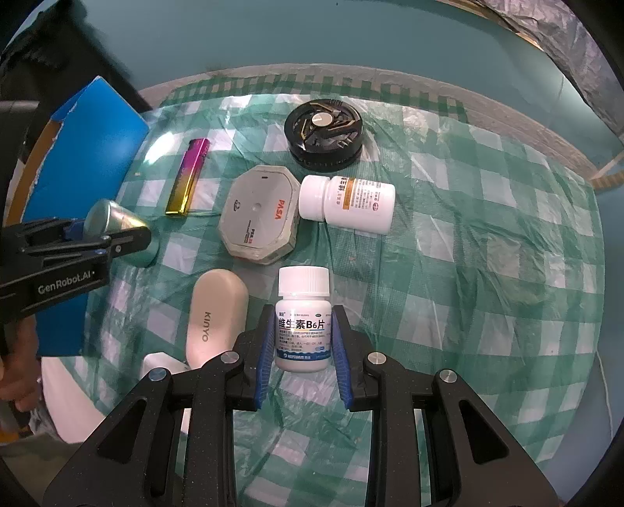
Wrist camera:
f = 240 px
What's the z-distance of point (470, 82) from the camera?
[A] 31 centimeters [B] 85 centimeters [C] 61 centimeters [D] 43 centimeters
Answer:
D
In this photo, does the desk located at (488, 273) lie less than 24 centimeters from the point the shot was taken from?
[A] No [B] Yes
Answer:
B
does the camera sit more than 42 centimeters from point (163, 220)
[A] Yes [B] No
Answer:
B
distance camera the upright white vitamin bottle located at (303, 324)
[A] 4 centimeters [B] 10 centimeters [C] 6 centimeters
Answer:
B
